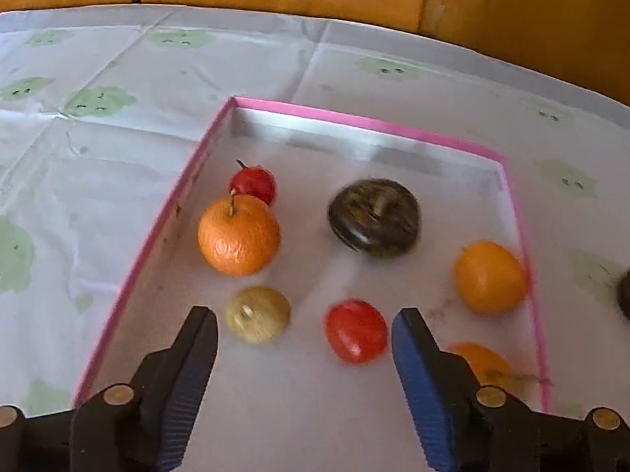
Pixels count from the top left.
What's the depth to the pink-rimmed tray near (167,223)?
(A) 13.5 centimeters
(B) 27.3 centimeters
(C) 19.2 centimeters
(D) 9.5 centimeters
C
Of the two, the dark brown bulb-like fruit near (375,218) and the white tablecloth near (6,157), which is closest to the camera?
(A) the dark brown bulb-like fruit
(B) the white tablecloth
A
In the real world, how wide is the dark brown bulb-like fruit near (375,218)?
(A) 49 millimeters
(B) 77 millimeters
A
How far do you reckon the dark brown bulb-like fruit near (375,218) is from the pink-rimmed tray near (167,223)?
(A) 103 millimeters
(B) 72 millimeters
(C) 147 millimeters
A
